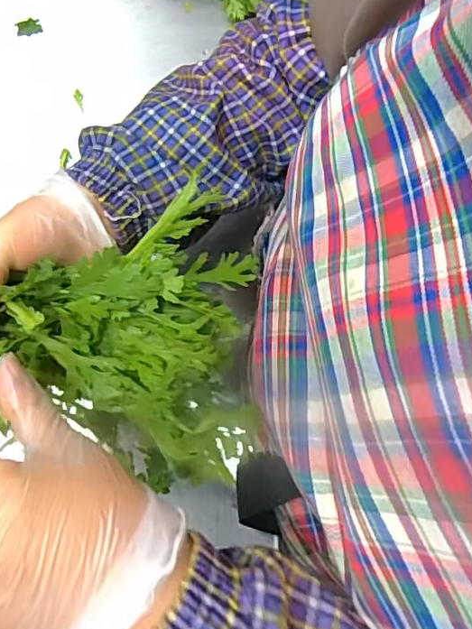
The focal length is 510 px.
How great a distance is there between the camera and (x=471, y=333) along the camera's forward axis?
0.536 ft

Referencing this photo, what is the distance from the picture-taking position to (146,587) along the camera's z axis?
0.708 feet

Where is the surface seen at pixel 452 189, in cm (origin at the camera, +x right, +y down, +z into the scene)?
(7.3, -4.5, 17.4)

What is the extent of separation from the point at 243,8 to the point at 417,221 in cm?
44.7

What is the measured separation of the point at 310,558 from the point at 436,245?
0.288 m

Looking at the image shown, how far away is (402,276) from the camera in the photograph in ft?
0.605

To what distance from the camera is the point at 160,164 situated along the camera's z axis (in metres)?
0.292

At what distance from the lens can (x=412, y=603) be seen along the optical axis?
0.687ft

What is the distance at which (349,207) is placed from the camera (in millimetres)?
208

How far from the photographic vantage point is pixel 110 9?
50.0 centimetres

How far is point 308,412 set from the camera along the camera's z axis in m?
0.265

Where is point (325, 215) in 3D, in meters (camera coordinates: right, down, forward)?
(0.038, -0.045, 0.218)

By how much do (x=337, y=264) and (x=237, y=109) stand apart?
15.8cm

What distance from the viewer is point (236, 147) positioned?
12.93 inches

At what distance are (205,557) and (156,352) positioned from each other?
0.128m

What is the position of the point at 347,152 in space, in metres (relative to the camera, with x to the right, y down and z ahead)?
(0.046, -0.070, 0.208)

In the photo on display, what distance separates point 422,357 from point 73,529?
5.62 inches
